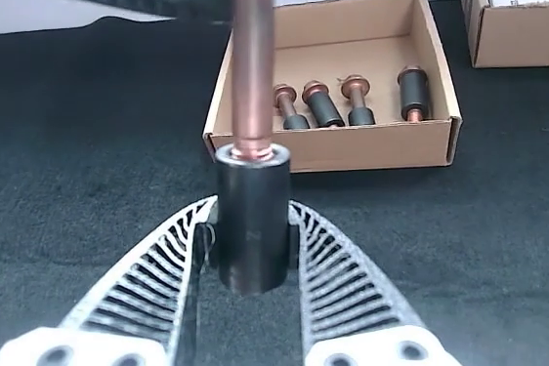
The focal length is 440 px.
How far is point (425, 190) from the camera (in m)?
0.269
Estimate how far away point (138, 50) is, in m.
0.449
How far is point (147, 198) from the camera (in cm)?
30.4
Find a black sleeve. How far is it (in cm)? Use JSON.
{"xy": [252, 221], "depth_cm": 11.4}
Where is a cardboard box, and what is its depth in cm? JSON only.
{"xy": [343, 147], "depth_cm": 27.4}
